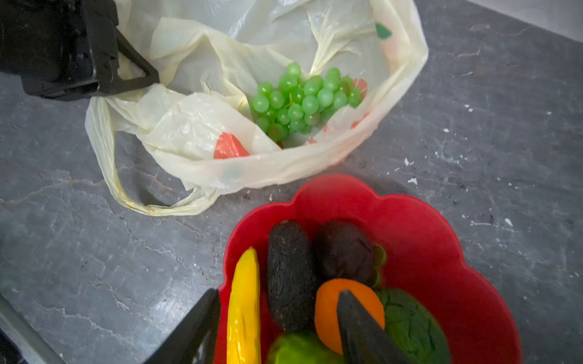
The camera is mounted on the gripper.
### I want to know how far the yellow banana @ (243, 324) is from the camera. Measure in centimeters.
15.1 centimeters.

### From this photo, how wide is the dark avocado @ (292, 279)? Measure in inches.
1.7 inches.

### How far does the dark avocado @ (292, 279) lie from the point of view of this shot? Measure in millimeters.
169 millimeters.

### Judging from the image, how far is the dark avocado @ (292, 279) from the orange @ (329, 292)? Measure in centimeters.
3.0 centimeters.

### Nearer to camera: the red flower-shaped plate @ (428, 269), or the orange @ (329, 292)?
The orange.

